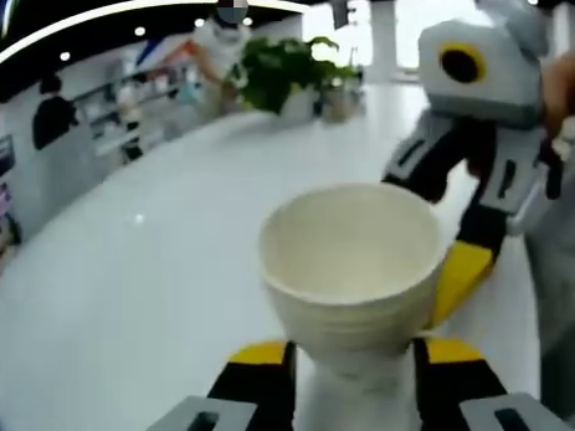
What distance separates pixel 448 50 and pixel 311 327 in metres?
0.146

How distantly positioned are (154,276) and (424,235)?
0.296 m

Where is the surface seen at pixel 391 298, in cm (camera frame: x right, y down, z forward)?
(2.9, 2.4, 6.8)

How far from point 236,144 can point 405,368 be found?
691mm

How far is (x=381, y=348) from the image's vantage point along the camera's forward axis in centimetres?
8.0

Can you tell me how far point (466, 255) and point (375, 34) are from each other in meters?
5.921

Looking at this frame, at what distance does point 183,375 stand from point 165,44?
6.130m

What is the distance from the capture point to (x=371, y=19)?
13.824ft

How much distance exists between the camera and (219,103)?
136.4 cm

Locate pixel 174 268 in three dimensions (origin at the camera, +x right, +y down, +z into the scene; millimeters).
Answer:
(-137, 60, 291)

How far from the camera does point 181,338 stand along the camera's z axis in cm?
20.3

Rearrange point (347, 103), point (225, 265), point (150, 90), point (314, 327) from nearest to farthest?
1. point (314, 327)
2. point (225, 265)
3. point (347, 103)
4. point (150, 90)

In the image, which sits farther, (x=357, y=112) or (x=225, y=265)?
(x=357, y=112)

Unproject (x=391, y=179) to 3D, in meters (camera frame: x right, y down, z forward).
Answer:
(0.067, -0.024, 0.163)

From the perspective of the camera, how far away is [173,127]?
246.5 cm

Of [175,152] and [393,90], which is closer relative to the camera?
[175,152]

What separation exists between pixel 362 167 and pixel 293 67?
1.335ft

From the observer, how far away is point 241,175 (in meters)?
0.496

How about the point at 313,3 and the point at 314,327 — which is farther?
the point at 313,3

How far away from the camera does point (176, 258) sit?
1.007 ft

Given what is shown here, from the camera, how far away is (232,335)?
0.648 ft

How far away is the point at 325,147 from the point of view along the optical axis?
0.549 metres

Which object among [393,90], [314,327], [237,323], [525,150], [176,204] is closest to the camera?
[314,327]
